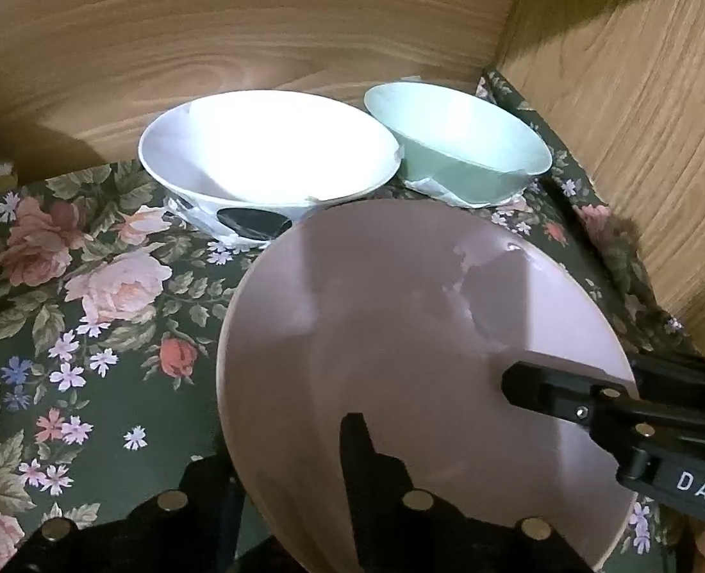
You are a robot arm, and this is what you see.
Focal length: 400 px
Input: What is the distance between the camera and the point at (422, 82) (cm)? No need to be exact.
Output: Roughly 33 cm
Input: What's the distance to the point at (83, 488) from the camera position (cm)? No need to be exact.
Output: Roughly 11 cm
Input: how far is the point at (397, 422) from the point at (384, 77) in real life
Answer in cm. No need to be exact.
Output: Roughly 28 cm
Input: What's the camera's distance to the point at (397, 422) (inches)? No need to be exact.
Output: Roughly 6 in
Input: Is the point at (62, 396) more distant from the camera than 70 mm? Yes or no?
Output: Yes
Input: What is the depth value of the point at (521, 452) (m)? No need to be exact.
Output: Roughly 0.15 m
